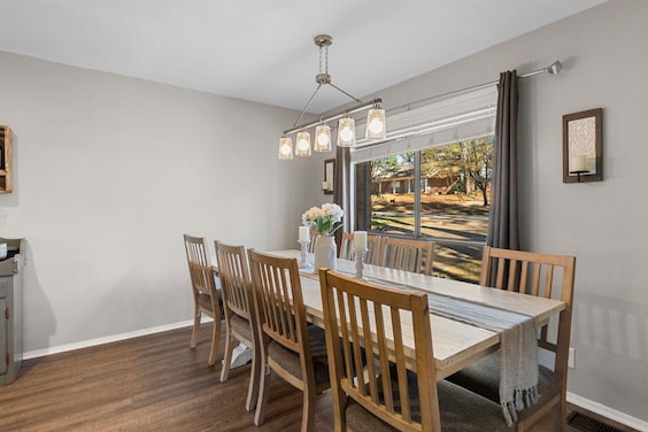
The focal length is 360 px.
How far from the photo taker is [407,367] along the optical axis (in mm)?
1260

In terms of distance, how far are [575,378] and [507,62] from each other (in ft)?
7.22

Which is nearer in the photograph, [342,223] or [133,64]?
[133,64]

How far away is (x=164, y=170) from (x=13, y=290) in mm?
1531

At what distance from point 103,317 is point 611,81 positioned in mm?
4255

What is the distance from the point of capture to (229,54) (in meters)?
2.90

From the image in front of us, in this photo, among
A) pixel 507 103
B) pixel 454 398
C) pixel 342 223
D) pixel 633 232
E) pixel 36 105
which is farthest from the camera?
pixel 342 223

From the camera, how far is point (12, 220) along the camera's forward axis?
9.57 ft

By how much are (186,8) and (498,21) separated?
6.59ft

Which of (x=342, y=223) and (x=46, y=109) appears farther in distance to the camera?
(x=342, y=223)

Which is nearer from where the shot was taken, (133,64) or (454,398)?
(454,398)

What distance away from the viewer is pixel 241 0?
215cm

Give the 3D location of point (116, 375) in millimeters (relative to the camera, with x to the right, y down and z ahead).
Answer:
(-1514, 1162, 2688)

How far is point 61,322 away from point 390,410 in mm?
3105

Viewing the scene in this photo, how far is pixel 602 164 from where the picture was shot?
2.15 m

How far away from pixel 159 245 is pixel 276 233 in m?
1.30

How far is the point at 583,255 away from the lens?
2.26m

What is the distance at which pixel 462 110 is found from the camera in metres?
2.86

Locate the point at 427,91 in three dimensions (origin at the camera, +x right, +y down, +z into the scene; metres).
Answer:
(0.93, -1.12, 3.20)

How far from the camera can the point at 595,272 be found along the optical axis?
2.20 m

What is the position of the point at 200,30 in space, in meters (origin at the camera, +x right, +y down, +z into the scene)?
(-0.86, -1.30, 2.51)

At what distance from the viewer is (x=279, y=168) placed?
4352mm

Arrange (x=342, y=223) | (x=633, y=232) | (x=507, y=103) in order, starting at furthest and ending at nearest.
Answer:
(x=342, y=223), (x=507, y=103), (x=633, y=232)
